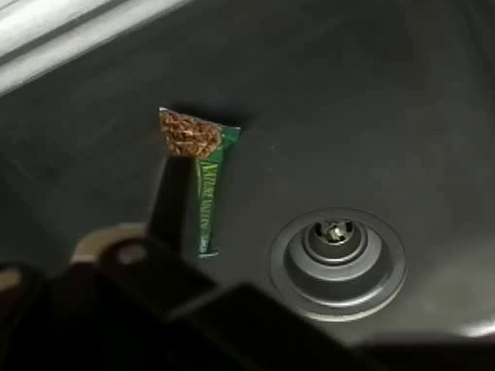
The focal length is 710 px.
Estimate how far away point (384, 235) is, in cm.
57.6
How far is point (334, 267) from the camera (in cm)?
60.4
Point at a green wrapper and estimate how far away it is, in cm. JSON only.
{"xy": [198, 138], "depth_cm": 51.9}
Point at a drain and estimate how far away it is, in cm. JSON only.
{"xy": [338, 253], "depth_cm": 59.8}
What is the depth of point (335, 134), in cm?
53.4
